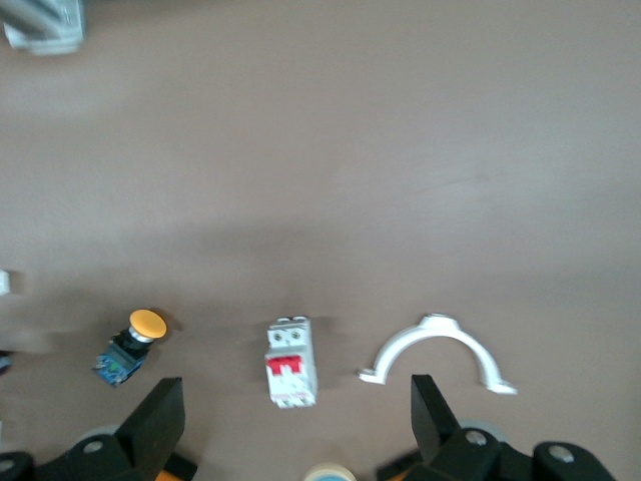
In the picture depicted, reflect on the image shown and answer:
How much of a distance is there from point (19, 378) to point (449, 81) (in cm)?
56.9

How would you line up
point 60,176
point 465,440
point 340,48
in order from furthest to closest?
1. point 60,176
2. point 340,48
3. point 465,440

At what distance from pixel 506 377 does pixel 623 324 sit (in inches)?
5.11

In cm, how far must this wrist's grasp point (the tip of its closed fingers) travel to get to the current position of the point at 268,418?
29.7

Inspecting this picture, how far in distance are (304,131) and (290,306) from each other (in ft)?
0.597

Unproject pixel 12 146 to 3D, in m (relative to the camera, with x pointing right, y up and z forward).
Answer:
(-0.335, 0.103, 0.415)

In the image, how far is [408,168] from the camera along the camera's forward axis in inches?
15.47

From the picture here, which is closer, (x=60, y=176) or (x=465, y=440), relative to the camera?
(x=465, y=440)

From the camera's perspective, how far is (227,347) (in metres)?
0.420

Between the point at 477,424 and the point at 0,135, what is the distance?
0.599 meters

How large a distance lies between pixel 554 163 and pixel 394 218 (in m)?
0.168

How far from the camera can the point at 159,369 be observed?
1.399ft

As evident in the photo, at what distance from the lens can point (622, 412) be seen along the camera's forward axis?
402 millimetres

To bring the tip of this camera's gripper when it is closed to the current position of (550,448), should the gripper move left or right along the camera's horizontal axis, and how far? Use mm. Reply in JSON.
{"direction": "right", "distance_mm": 68}

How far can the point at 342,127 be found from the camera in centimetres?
39.3

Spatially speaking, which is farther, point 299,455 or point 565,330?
point 299,455

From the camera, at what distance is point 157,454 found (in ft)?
0.411

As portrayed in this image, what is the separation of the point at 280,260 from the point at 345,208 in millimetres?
86

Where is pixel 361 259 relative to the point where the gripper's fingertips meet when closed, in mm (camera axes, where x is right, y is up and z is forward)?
(50, 42, 240)

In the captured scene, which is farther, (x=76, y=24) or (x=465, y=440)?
(x=76, y=24)

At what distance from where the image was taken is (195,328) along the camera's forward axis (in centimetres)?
42.0

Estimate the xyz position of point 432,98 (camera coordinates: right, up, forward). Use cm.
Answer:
(10.9, 14.3, 38.6)

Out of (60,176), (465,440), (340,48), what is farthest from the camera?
(60,176)

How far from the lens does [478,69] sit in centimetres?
38.1

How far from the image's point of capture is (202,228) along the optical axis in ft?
1.346

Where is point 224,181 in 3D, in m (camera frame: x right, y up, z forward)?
(-0.102, 0.063, 0.405)

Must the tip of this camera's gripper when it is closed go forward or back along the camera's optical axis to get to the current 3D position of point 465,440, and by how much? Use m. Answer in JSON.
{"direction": "back", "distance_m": 0.060}
